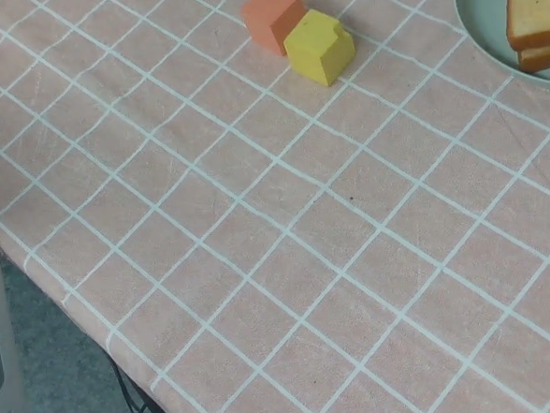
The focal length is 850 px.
Point (530, 145) is at a depth of 55.6 centimetres.
Measured from the camera, point (386, 210) is 56.0 centimetres away.
The distance between the lens and point (470, 202) is 54.7 centimetres.
The vector from point (508, 144) to point (2, 315) has a length of 39.3 centimetres.
